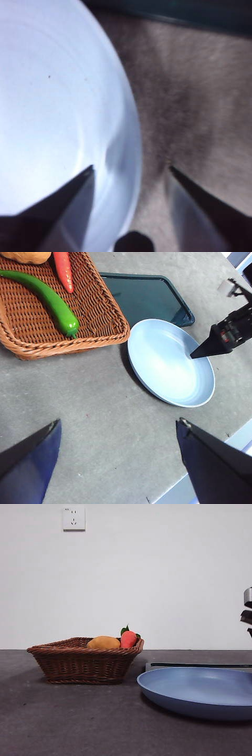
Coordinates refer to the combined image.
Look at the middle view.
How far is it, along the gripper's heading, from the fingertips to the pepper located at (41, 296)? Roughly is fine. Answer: 0.28 meters
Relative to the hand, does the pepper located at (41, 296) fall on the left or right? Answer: left
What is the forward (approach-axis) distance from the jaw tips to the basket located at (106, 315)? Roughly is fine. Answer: 0.30 meters
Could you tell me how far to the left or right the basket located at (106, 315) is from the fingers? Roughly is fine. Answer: 0.02 meters to the left
